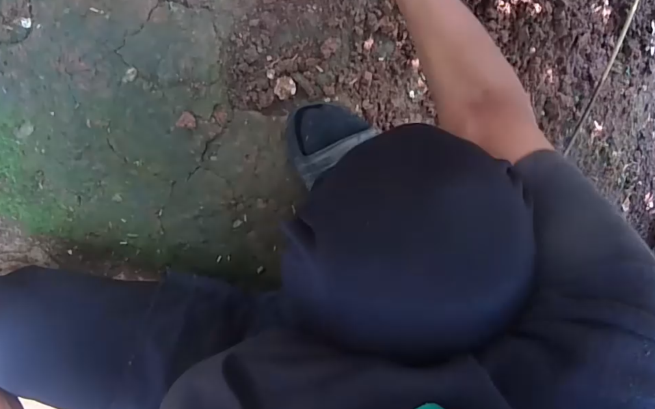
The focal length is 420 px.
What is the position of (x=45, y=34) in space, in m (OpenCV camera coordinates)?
(-0.279, -0.166, 0.322)

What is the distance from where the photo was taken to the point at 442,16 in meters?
0.32

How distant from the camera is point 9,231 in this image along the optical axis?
42.0 cm

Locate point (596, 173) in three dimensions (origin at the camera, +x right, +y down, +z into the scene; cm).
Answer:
(68.2, -6.5, 90.0)

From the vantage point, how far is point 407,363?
175mm

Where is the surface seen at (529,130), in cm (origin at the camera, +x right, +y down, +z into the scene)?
(13.3, -4.6, 24.9)

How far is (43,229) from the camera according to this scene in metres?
0.43

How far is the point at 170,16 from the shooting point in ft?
1.27

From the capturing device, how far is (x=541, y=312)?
0.16 metres

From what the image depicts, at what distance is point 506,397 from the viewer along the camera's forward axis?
0.454 ft

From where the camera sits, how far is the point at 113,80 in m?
0.38

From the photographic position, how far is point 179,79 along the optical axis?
0.41 m
